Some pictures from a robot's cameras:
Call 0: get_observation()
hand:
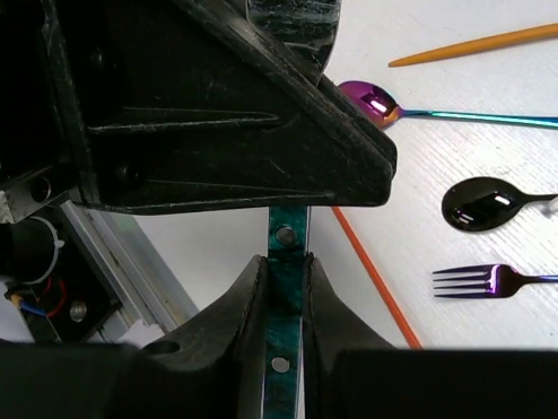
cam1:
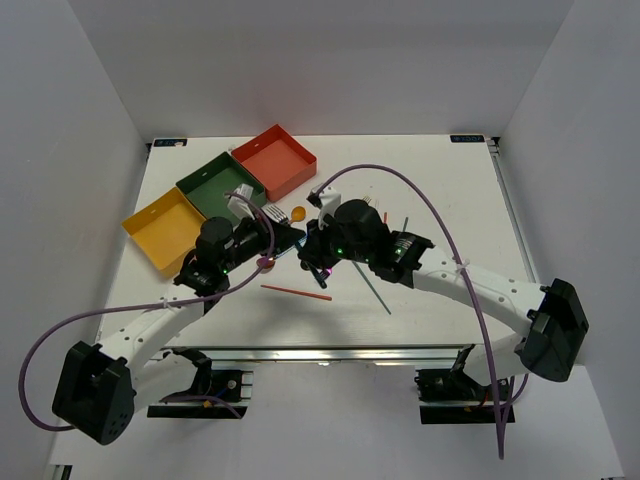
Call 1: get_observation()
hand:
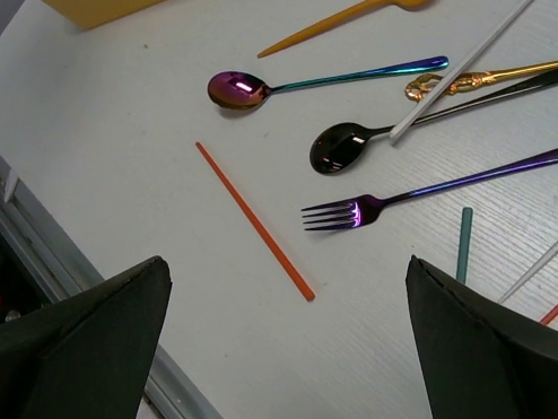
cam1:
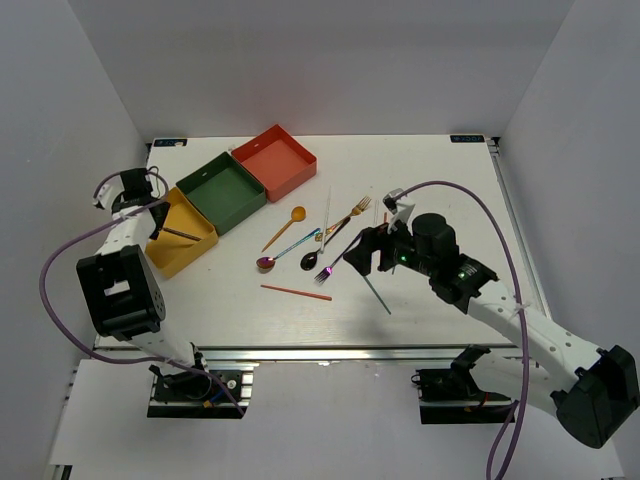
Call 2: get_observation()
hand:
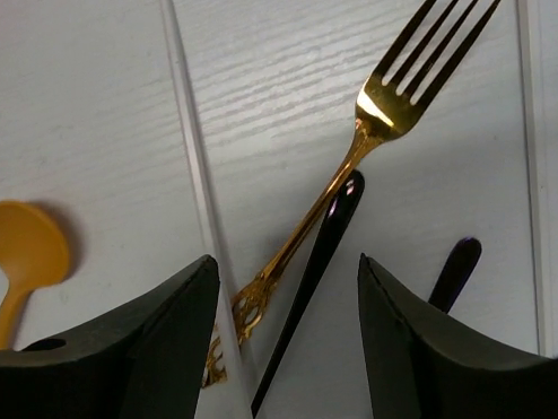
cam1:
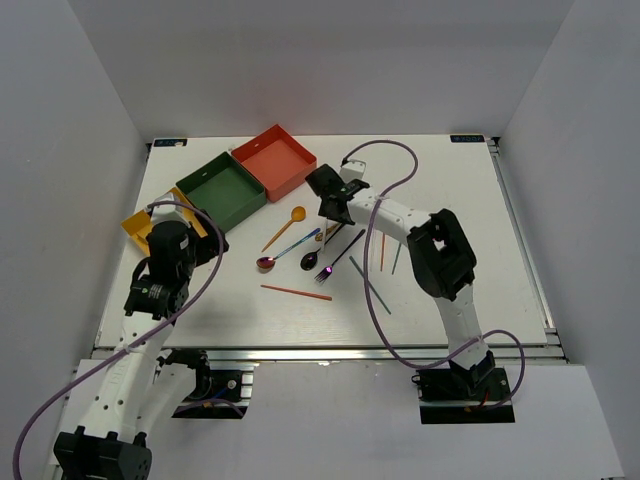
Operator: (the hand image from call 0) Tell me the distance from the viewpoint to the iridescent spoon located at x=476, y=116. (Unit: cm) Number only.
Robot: 32.2
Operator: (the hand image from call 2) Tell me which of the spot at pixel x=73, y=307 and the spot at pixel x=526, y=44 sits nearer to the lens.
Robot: spot at pixel x=526, y=44
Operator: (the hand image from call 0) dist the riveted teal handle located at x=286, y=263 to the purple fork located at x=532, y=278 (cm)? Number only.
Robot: 23.7
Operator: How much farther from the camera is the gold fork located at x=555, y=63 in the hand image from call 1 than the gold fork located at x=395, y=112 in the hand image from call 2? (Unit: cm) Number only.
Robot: 12.5
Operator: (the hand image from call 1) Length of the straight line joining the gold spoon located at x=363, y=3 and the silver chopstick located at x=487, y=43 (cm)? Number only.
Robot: 11.3
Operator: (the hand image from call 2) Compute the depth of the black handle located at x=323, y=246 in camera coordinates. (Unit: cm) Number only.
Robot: 19.0
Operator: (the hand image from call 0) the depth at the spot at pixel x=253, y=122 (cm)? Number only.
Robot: 11.5
